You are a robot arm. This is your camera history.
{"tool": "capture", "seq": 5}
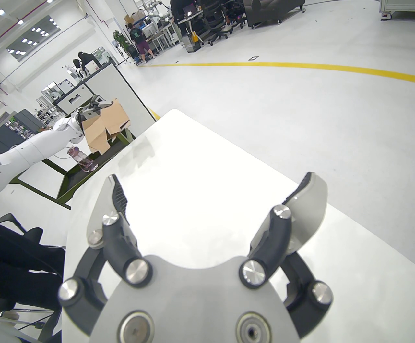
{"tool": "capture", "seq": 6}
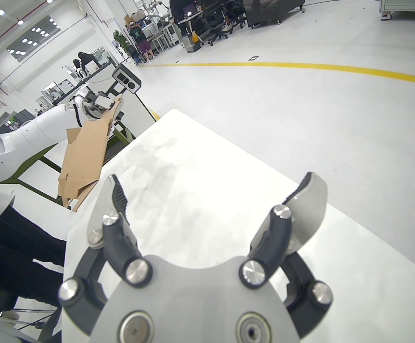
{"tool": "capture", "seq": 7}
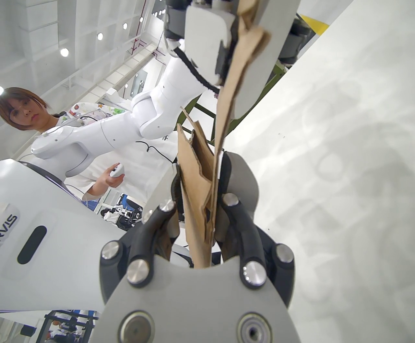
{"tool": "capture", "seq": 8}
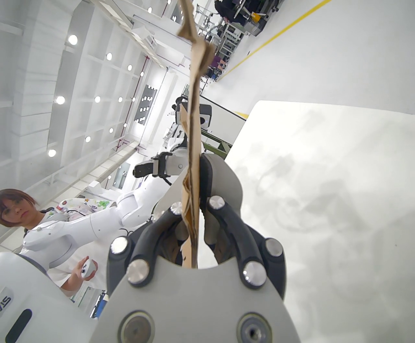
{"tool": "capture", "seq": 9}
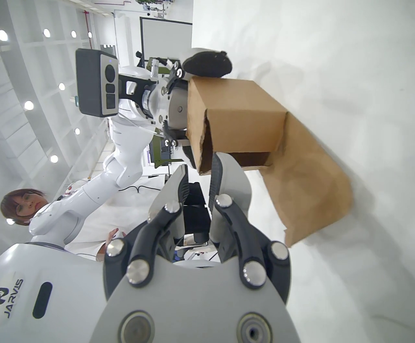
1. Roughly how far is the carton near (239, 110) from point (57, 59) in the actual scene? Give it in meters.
6.04 metres
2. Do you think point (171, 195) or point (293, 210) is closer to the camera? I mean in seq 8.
point (171, 195)
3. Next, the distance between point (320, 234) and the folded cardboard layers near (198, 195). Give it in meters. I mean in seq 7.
0.23 metres
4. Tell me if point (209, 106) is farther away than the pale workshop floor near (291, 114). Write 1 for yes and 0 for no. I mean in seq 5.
1
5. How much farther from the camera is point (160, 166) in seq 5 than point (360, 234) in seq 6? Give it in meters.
0.29 metres
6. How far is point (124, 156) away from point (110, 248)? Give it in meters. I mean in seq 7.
0.76 metres
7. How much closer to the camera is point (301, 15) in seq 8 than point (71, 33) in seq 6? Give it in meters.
2.24 metres
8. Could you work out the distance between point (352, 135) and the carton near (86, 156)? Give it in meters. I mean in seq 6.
1.32 metres
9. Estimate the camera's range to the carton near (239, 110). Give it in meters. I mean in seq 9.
0.13 metres
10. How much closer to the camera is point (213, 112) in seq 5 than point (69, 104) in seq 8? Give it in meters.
2.21 metres
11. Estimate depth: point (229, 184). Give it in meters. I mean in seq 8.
0.10 metres
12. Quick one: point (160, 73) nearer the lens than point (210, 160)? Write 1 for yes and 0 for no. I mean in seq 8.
0
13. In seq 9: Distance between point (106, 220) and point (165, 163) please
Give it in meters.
0.55 metres
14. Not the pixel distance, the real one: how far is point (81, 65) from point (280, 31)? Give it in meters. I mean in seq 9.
0.19 metres
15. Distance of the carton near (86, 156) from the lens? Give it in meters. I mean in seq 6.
0.27 metres
